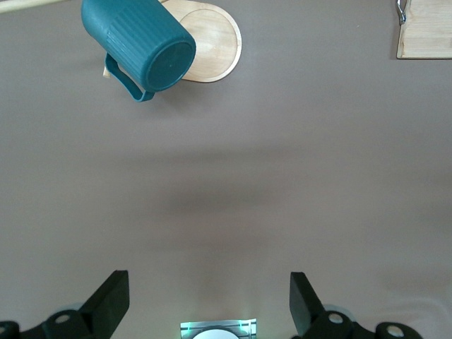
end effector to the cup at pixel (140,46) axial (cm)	11
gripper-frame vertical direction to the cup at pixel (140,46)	up
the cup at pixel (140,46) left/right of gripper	left
